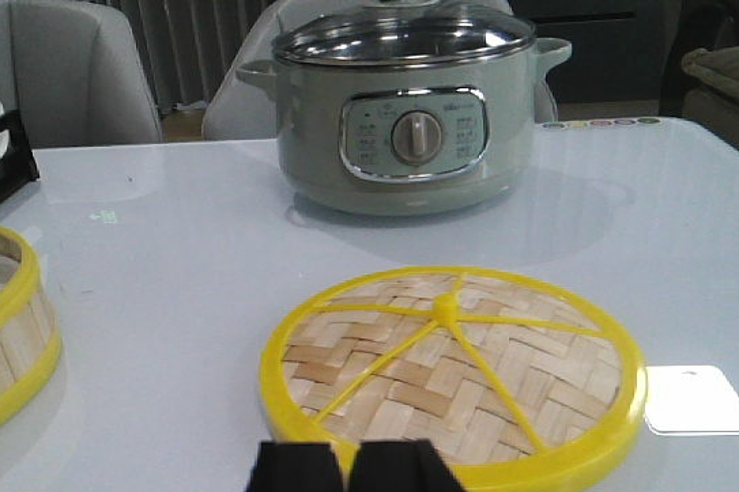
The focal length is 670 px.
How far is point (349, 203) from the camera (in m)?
0.581
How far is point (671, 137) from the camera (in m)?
0.756
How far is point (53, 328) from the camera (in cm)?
44.5
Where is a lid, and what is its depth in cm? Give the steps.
Location: (496, 366)
Opposite edges: (276, 330), (638, 431)
Size in the image = √((638 - 276)² + (431 - 330)²) = 376 px
Real size ≈ 21.2 cm
Depth = focal length · real size / size in the image = 670 · 21.2 / 376 = 37.8 cm
